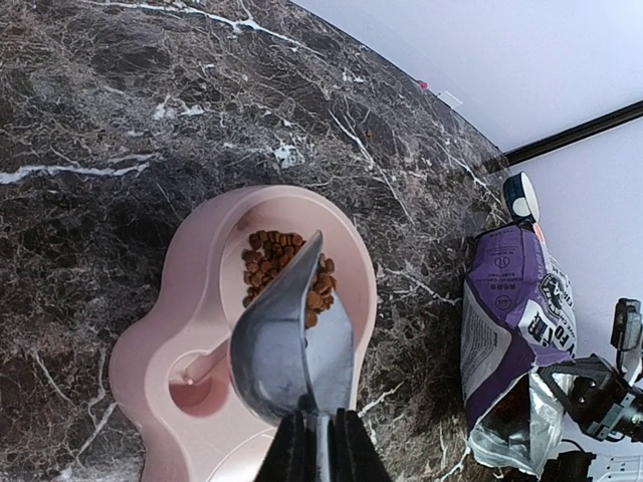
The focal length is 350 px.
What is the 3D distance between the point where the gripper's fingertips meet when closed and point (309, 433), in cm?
1.7

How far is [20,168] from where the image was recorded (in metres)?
0.161

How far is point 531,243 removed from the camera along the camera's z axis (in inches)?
16.53

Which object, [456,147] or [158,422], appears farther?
[456,147]

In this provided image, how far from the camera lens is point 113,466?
0.511 feet

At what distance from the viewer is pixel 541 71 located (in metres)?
0.518

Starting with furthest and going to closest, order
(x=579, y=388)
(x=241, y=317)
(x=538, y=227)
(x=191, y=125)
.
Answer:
(x=538, y=227) > (x=579, y=388) > (x=191, y=125) > (x=241, y=317)

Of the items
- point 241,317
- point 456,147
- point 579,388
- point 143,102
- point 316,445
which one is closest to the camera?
point 316,445

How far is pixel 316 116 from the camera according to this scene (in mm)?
344

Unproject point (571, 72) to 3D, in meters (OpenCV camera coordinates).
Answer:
(0.525, -0.345, 0.505)

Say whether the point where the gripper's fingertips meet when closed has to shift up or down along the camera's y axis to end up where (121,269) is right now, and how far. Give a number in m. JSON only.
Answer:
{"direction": "up", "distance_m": 0.037}

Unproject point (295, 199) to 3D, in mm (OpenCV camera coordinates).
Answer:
(-12, -29, 235)

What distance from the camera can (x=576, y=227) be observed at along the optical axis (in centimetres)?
69.4

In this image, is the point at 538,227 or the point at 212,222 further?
the point at 538,227

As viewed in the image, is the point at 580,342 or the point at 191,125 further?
the point at 580,342

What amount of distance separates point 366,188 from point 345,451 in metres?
0.321

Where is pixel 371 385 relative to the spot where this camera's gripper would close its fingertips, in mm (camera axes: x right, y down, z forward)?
(53, 81, 212)

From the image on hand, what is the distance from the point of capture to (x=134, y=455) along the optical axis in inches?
6.58

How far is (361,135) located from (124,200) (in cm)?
27.4

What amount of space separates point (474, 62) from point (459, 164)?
197 mm

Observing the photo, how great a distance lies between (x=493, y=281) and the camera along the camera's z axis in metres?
0.391

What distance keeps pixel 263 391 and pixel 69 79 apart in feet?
0.820

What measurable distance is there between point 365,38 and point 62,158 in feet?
1.547

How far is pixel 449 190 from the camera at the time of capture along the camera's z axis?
0.498m

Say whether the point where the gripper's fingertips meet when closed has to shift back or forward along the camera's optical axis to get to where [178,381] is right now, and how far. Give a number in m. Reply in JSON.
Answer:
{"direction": "forward", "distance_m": 0.076}

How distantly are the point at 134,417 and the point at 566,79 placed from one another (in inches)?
33.48

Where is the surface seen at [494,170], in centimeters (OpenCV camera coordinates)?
(40.5, -16.1, 68.5)
